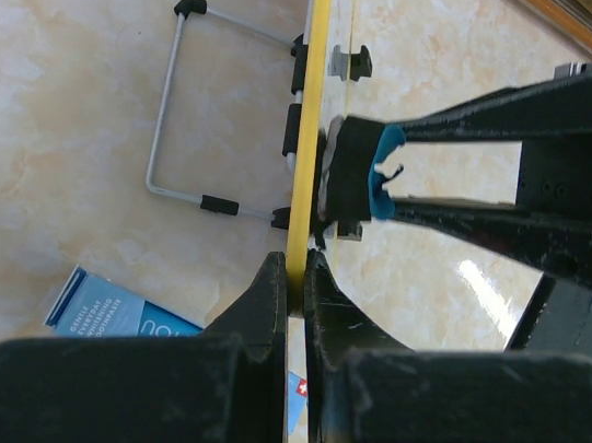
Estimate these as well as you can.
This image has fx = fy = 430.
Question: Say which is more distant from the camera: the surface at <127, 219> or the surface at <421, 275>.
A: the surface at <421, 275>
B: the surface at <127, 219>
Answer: A

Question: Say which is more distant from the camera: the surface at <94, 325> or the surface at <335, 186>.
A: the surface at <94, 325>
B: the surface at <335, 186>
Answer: A

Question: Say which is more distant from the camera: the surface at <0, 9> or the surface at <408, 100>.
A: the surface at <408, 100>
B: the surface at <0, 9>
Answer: A

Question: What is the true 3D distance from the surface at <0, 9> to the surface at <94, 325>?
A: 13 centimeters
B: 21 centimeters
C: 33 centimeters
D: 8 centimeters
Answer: B

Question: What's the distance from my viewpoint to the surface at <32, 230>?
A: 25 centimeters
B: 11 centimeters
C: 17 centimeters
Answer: A

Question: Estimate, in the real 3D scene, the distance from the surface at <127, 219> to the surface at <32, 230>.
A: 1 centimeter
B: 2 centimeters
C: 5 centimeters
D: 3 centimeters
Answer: C

